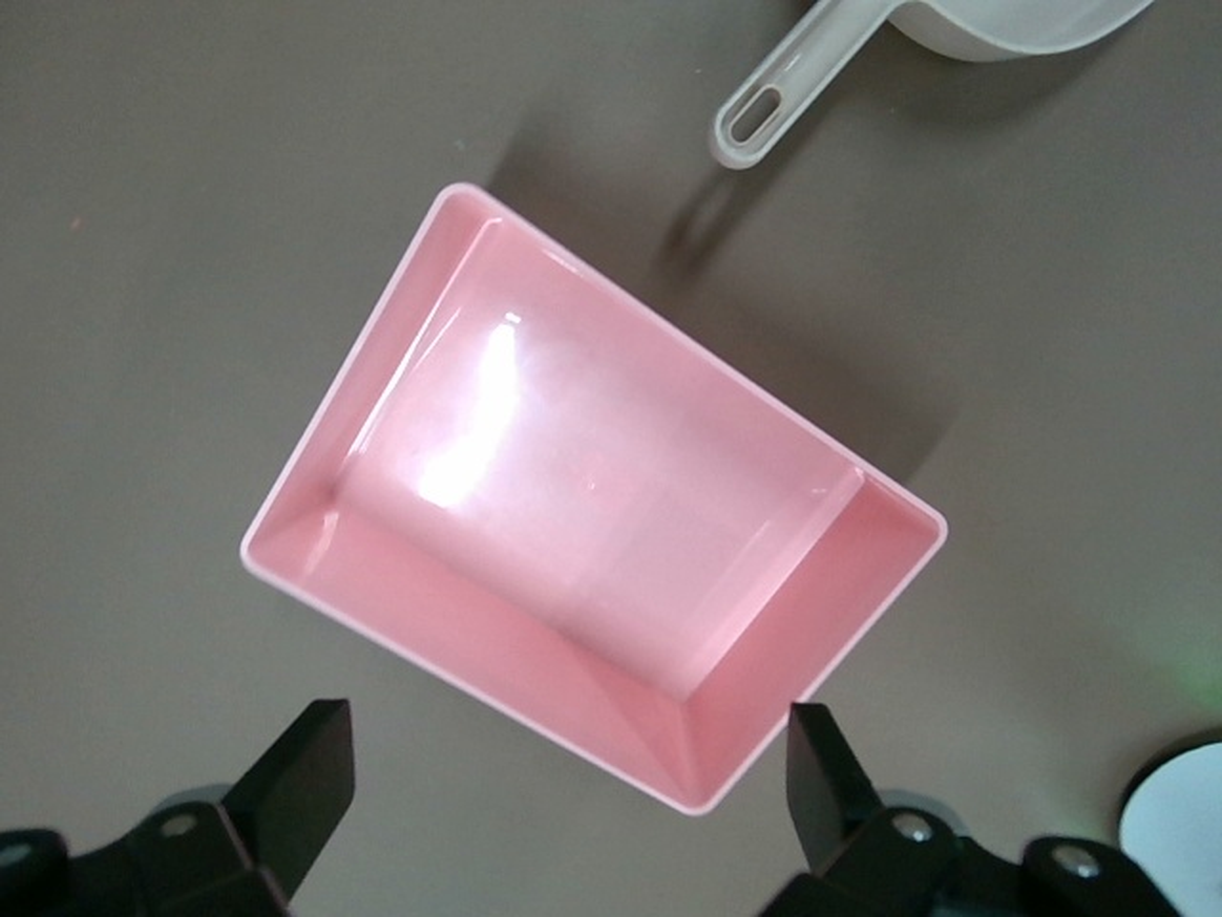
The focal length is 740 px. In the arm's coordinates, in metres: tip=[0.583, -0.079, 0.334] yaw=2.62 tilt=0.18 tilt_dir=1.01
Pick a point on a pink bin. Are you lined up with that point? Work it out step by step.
Pink bin: pixel (573, 480)
Spot straight below the gripper: (603, 427)
Gap right in the picture ≈ -0.022 m
Gap up in the picture ≈ -0.036 m
Picture right, in the arm's axes = (cos(yaw), sin(yaw)) = (cos(2.62), sin(2.62)) = (-0.867, 0.498)
Picture up, in the arm's axes = (-sin(yaw), cos(yaw)) = (-0.498, -0.867)
Move = gap right × picture right + gap up × picture up = -0.022 × (-0.867, 0.498) + (-0.036) × (-0.498, -0.867) = (0.037, 0.020) m
Goal = tip + move = (0.583, -0.079) + (0.037, 0.020) = (0.620, -0.059) m
Distance to move = √(0.037² + 0.020²) = 0.042 m
Lined up (within 0.02 m)? 0.042 ≥ 0.02, so no
